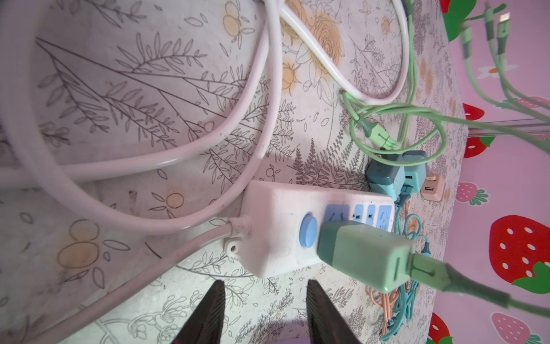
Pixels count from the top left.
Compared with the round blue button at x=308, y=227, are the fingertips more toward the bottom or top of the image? Bottom.
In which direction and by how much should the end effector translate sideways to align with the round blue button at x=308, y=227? Right by 0.025 m.
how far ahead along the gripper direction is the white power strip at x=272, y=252 0.015 m.
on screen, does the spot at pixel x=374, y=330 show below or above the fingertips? Below.
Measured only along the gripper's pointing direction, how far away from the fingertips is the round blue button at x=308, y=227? 0.031 m.
